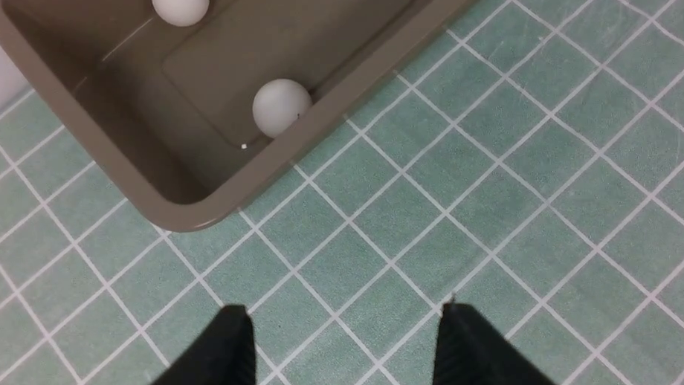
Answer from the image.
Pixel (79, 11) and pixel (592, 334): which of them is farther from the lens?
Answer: Pixel (79, 11)
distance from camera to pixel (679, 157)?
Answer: 41.6 cm
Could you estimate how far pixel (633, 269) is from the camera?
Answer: 39.7 cm
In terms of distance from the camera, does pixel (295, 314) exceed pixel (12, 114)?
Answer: Nope
